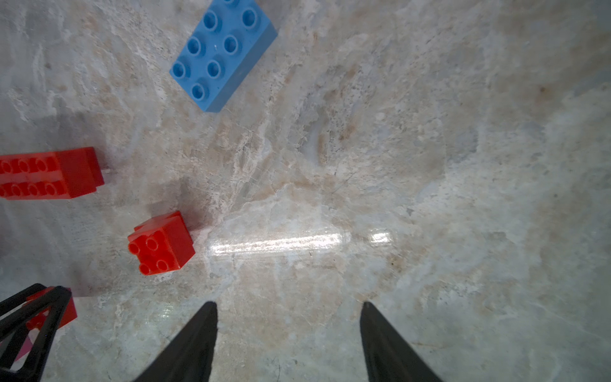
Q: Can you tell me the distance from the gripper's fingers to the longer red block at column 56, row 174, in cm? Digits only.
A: 18.8
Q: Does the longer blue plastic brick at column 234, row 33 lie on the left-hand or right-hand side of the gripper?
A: left
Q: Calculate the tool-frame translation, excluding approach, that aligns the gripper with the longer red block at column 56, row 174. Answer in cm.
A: 16.9 left and 3.0 up
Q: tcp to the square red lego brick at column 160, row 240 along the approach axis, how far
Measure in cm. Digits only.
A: 5.5
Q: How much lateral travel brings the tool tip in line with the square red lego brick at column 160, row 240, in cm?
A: 9.2 left
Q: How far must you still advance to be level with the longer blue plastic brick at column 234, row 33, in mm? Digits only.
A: 84
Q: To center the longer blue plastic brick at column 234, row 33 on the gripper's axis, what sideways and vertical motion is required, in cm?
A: 3.4 left and 10.8 up
